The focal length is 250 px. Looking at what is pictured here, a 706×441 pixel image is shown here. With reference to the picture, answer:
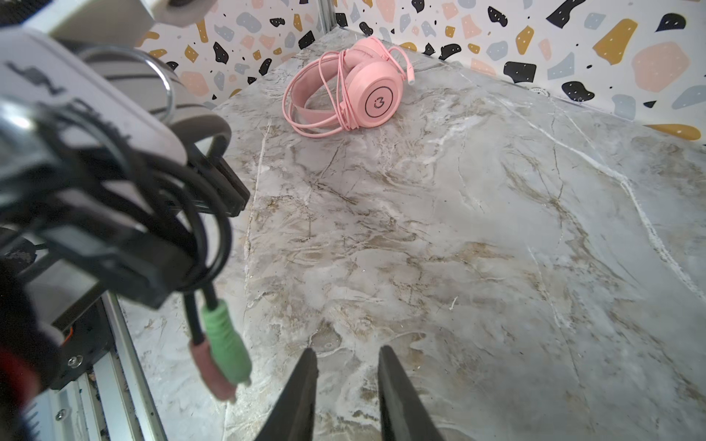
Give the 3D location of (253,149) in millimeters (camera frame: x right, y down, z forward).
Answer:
(-180, -123, 475)

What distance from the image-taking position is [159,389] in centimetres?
28.4

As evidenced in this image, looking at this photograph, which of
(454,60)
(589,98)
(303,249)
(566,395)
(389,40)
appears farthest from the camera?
(389,40)

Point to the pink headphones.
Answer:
(355, 87)

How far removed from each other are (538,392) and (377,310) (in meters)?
0.165

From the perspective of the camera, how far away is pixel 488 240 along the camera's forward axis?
31.6 cm

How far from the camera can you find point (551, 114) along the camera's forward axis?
0.411 m

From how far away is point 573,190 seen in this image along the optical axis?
0.335 m

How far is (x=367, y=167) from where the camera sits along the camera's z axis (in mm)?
410

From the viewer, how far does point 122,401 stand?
0.283m

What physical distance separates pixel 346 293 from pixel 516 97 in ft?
1.449

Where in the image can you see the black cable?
(199, 229)

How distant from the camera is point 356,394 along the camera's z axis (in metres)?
0.254

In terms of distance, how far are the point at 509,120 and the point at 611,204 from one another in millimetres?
182

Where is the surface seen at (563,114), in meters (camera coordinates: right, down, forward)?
(0.356, -0.160, 0.407)

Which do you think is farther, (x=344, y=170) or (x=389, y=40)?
(x=389, y=40)

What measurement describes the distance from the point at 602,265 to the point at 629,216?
8.2 centimetres

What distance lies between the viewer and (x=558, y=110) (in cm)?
41.3

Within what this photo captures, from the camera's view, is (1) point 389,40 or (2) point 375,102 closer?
(2) point 375,102
